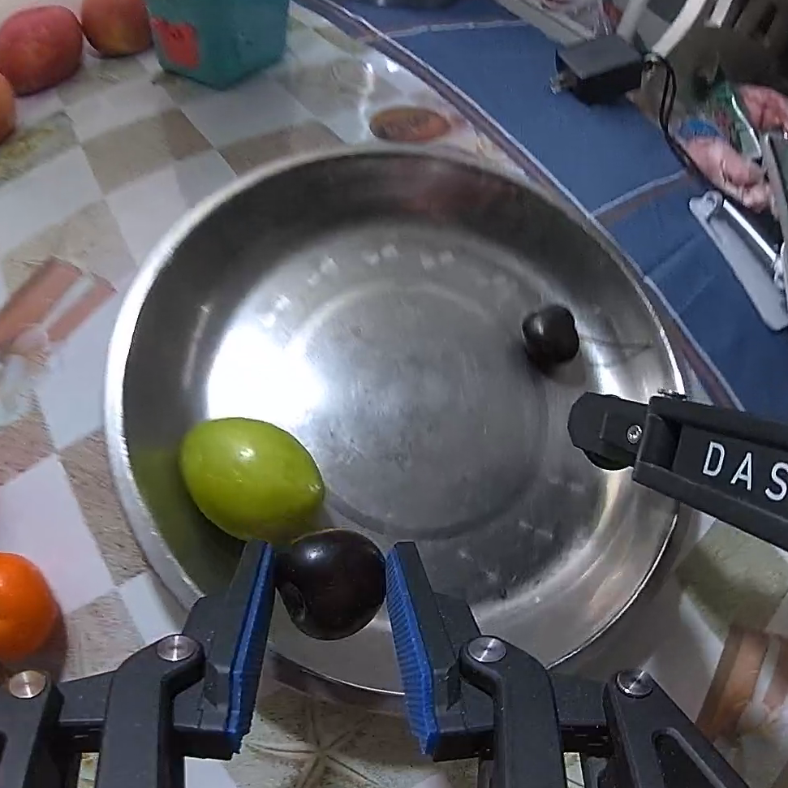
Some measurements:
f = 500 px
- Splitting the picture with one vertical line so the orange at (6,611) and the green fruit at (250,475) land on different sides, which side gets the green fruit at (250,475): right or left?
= right
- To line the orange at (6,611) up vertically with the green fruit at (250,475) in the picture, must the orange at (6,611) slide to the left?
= no
